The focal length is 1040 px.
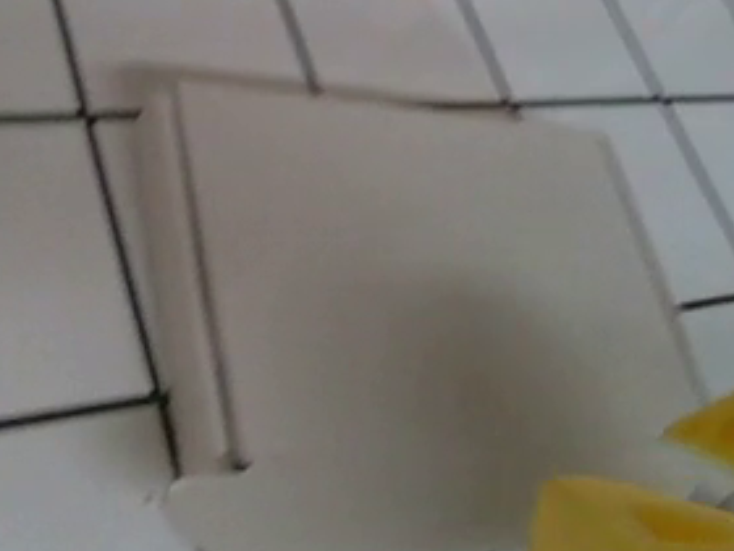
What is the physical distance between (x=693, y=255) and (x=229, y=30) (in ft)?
0.755

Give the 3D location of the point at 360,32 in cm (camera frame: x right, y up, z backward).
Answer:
(-0.3, 10.2, -43.4)

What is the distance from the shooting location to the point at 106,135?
1.135 feet

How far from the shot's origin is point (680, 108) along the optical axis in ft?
1.742

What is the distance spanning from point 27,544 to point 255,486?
0.073 meters

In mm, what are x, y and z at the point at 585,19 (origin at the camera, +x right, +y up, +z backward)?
(106, 126, -523)

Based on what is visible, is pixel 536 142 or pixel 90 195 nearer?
pixel 90 195

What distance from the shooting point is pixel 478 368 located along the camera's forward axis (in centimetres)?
38.9

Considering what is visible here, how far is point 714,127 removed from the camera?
0.540 m

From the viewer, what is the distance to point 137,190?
34.5 cm

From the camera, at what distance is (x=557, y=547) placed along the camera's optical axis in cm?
9.6

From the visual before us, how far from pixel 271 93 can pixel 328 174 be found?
3.8 centimetres

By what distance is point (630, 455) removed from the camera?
0.410 metres

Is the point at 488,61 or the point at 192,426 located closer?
the point at 192,426

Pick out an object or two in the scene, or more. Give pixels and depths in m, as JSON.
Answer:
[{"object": "flat white thin-cardboard paper box", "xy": [418, 303], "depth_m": 0.386}]

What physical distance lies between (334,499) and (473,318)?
9.5cm

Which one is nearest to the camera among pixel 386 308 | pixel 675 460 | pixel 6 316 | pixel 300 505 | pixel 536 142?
pixel 6 316

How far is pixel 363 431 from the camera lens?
35.1 cm
